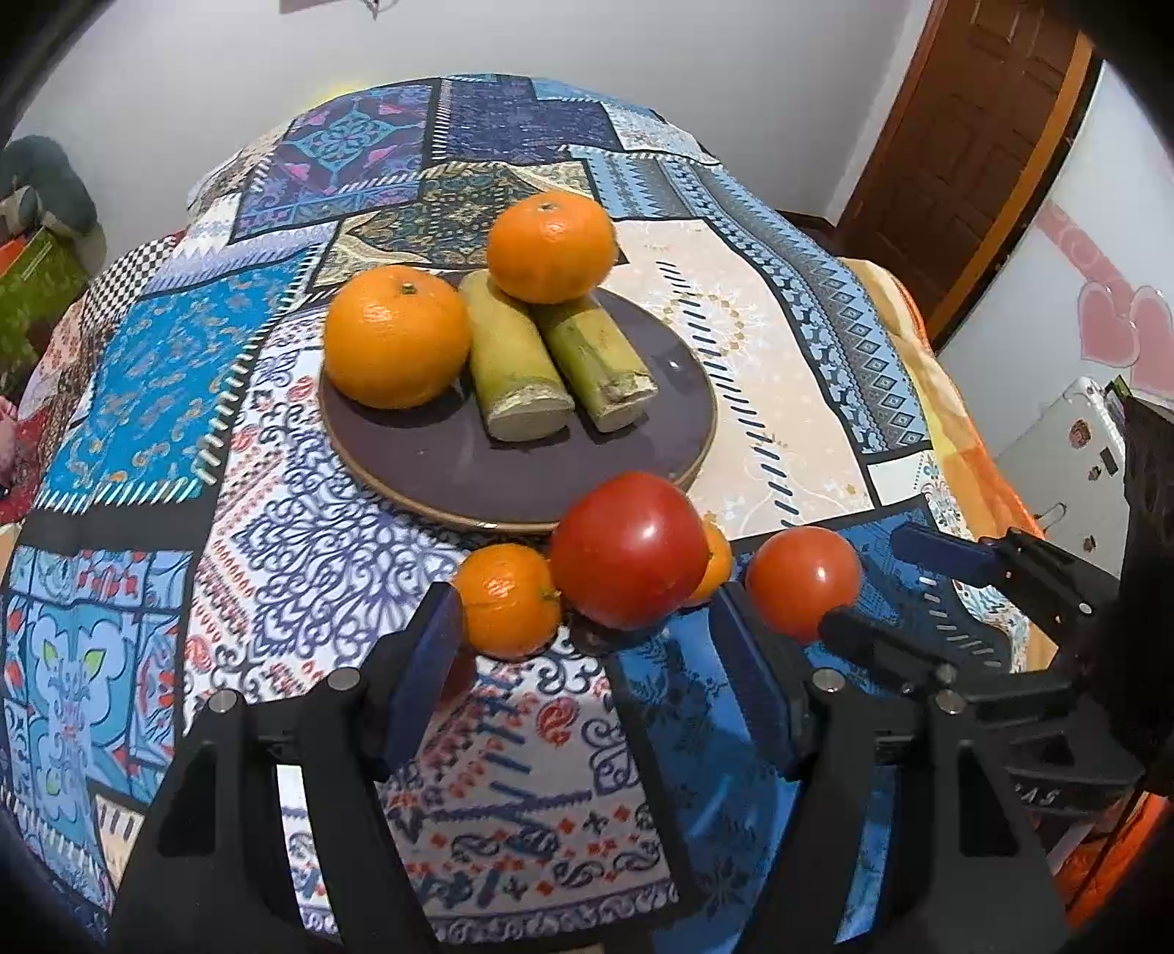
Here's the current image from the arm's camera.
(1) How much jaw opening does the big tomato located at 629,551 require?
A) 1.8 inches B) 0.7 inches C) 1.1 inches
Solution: A) 1.8 inches
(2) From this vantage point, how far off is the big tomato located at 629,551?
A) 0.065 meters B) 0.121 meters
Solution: B) 0.121 meters
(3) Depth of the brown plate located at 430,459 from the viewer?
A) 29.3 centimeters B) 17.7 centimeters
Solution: B) 17.7 centimeters
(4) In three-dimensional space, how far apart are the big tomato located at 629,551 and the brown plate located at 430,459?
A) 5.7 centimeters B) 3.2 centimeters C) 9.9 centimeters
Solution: C) 9.9 centimeters
